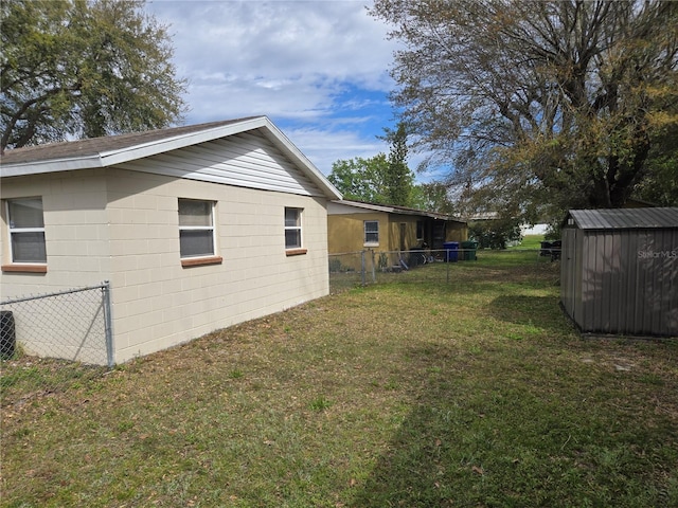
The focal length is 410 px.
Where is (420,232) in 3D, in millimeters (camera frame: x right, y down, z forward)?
(4746, -1272, 23891)

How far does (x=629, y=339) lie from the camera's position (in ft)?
21.6

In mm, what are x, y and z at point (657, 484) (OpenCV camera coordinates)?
(2274, 1646, 2914)

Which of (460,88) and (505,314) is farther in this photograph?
(460,88)

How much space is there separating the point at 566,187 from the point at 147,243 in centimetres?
1385

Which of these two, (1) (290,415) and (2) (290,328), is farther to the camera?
(2) (290,328)

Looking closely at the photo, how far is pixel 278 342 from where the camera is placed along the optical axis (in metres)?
6.91

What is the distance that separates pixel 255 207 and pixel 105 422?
537 cm

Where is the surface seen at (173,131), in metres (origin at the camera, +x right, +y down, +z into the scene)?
(-2.93, -2.16, 7.20)

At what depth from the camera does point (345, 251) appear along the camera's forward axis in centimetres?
1948

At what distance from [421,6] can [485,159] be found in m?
5.09

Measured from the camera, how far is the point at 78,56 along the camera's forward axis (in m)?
17.9

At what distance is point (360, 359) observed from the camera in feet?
19.5

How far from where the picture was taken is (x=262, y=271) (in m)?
8.88

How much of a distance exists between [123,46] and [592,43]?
730 inches

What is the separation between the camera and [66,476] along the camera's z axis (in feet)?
10.4

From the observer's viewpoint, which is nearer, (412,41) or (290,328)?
(290,328)

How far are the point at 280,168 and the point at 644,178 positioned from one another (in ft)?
44.8

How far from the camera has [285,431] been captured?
3840 mm

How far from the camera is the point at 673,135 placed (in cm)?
1051

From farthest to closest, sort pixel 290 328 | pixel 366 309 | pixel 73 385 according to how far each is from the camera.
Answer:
pixel 366 309, pixel 290 328, pixel 73 385

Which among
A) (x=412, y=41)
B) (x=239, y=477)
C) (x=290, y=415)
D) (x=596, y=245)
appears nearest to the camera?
(x=239, y=477)

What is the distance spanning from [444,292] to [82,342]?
905 cm
